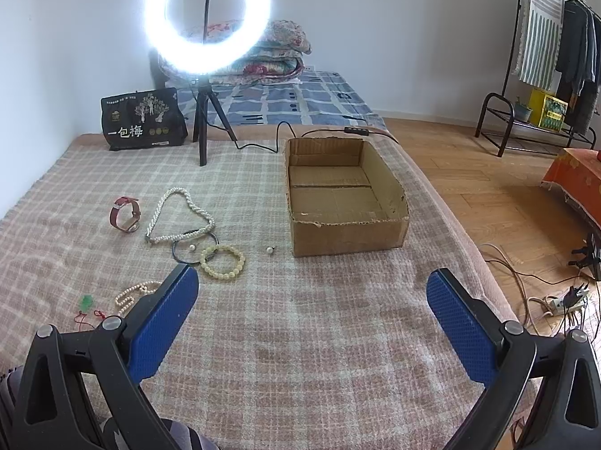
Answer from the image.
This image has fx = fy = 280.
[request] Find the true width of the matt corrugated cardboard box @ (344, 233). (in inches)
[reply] 7.7 inches
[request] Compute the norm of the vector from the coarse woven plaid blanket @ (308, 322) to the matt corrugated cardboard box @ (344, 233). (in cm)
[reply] 12.3 centimetres
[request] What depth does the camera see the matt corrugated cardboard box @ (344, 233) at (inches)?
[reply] 13.8 inches
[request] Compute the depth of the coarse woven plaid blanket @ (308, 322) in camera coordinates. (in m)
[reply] 0.291 metres
